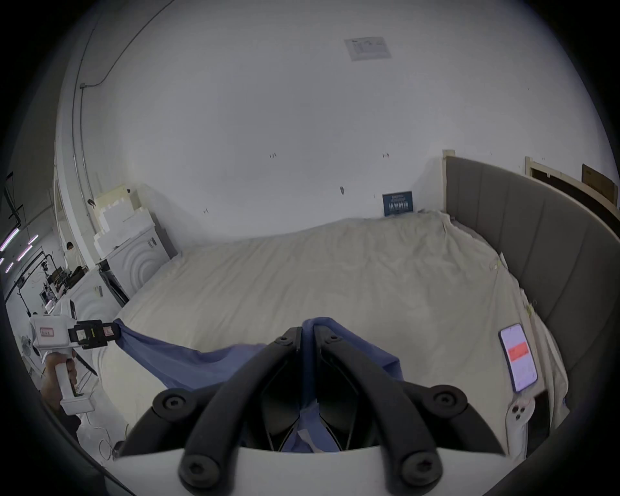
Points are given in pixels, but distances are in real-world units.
the spot at (215, 342) ↔ the spot at (235, 195) distance	917 mm
depth at the spot at (235, 195)	1103 mm
the spot at (215, 342) vs the spot at (360, 211) nearer	The spot at (215, 342)
